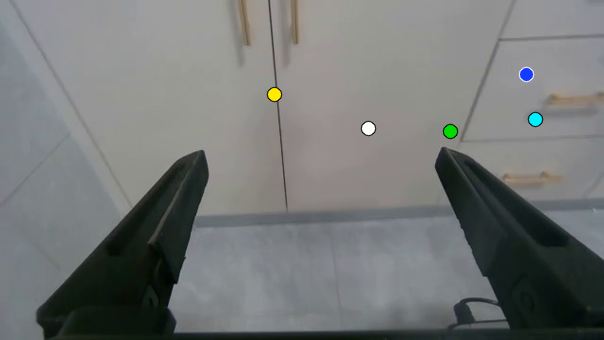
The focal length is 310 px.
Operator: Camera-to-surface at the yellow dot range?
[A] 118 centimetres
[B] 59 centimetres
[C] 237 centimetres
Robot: B
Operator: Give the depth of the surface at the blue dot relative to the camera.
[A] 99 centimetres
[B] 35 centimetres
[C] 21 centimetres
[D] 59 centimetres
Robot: D
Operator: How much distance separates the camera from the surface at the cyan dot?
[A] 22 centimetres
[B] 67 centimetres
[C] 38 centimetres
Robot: B
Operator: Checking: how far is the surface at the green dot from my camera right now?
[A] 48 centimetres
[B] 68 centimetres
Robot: B
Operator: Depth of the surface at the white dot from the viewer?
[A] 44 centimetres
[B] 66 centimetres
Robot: B
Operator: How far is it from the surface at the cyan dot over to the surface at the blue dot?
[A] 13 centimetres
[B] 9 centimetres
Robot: A
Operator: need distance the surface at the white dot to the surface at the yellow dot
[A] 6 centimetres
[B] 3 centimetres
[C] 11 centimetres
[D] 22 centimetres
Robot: D
